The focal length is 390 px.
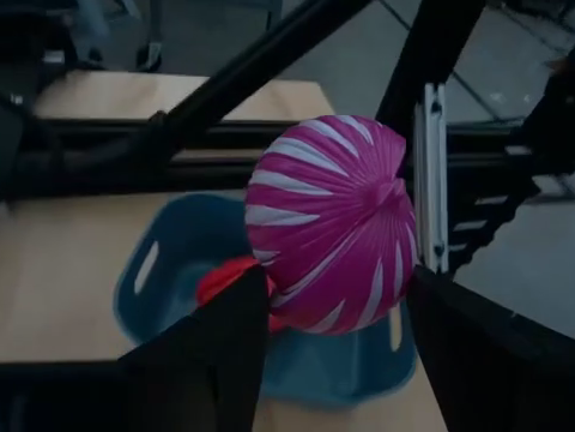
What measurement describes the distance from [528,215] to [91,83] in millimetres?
1841

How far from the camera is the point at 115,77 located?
0.412 metres

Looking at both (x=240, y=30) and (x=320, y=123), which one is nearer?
(x=320, y=123)

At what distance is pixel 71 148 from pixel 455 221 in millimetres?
391

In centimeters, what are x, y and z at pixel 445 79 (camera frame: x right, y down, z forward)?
(12.4, -10.7, 30.0)

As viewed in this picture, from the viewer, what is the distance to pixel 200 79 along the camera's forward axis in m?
0.438

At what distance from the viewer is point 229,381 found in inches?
2.68

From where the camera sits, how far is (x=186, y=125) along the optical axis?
0.273 m

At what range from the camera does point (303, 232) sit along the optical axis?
9.2 cm

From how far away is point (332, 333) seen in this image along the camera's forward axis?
100 millimetres

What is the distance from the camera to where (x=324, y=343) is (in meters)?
0.249

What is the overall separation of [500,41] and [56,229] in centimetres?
369.8

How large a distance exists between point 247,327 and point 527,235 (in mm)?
1842

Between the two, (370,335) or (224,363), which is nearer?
(224,363)

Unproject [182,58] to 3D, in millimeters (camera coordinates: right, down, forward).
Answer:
(-533, -803, 2003)

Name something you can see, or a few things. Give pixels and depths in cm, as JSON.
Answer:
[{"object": "tupperware", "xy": [157, 282], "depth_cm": 22.8}]

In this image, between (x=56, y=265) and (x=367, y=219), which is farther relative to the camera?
(x=56, y=265)

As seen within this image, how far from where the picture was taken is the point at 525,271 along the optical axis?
4.754 feet
